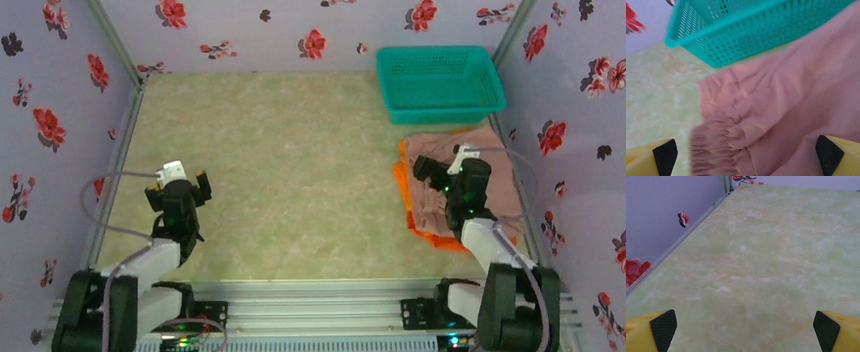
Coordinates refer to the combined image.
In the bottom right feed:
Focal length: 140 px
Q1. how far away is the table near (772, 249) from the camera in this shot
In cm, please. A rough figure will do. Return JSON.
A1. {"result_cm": 27}

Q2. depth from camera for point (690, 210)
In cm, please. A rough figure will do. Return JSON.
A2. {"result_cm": 39}

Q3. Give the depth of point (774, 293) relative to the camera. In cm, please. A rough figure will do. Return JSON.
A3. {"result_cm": 21}

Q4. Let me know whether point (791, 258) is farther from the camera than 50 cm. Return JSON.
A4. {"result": false}

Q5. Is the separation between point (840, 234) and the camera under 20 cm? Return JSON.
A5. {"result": false}

